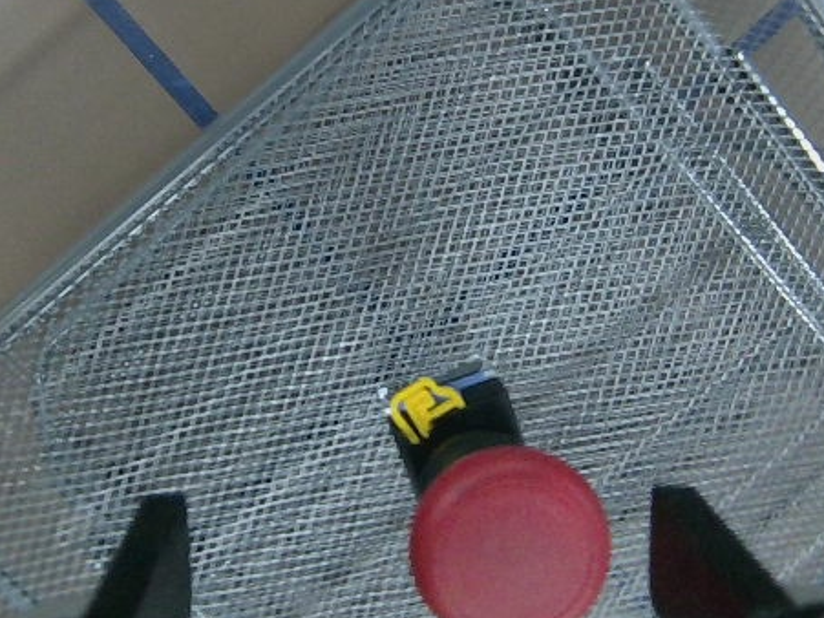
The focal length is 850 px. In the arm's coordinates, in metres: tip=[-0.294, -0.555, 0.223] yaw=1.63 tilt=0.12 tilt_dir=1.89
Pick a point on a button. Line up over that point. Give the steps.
Button: pixel (503, 534)
Where the gripper would land: (327, 309)
Gap right in the image: about 0.019 m
Gap up in the image: about -0.009 m
Image right, in the arm's axes = (cos(yaw), sin(yaw)) = (cos(1.63), sin(1.63)) = (-0.059, 0.998)
Image up, in the arm's axes = (-sin(yaw), cos(yaw)) = (-0.998, -0.059)
Move = gap right * image right + gap up * image up = 0.019 * (-0.059, 0.998) + (-0.009) * (-0.998, -0.059) = (0.008, 0.019) m
Goal = tip + move = (-0.294, -0.555) + (0.008, 0.019) = (-0.286, -0.536) m
Length of the move = sqrt(0.008^2 + 0.019^2) = 0.021 m
Lined up before the move (within 0.02 m)? 0.021 >= 0.02, so no
